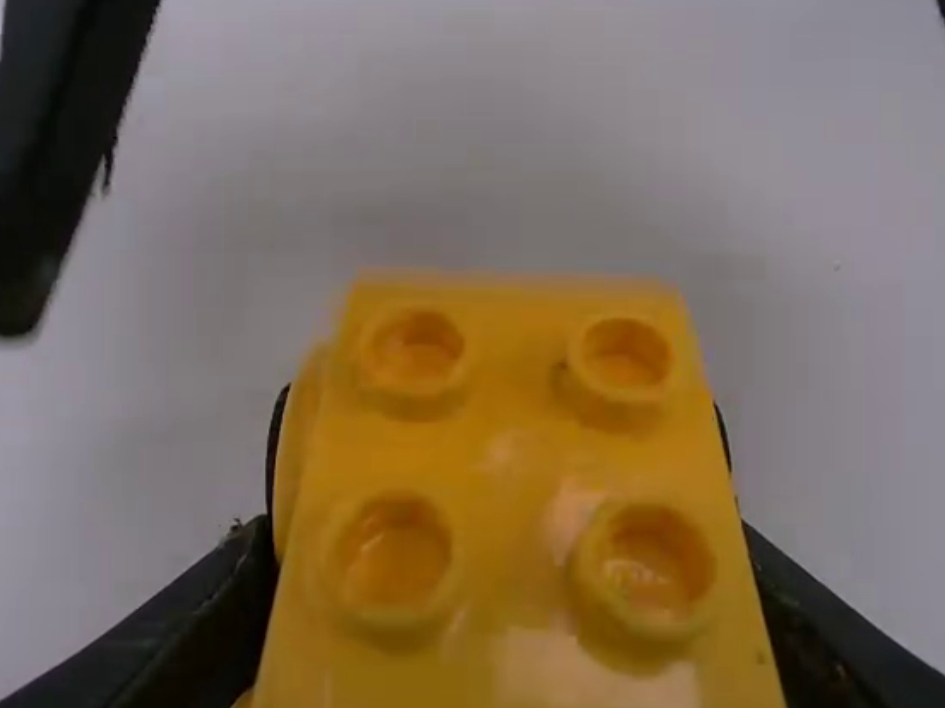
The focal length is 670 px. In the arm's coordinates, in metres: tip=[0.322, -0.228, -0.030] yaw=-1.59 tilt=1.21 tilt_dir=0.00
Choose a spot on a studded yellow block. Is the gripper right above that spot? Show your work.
Studded yellow block: pixel (507, 513)
Going straight down, the gripper lands at: (485, 556)
Gap right in the image ~ 0.003 m
Gap up in the image ~ -0.008 m (measured parallel to the ground, though from here the point appears above the landing spot)
Image right, in the arm's axes = (cos(yaw), sin(yaw)) = (cos(-1.59), sin(-1.59)) = (-0.019, -1.000)
Image up, in the arm's axes = (-sin(yaw), cos(yaw)) = (1.000, -0.019)
Move = gap right * image right + gap up * image up = 0.003 * (-0.019, -1.000) + (-0.008) * (1.000, -0.019) = (-0.008, -0.003) m
Target = tip + move = (0.322, -0.228) + (-0.008, -0.003) = (0.314, -0.231) m
Distance to move = sqrt((-0.008)**2 + (-0.003)**2) = 0.009 m
Lined up (within 0.02 m)? 0.009 < 0.02, so yes
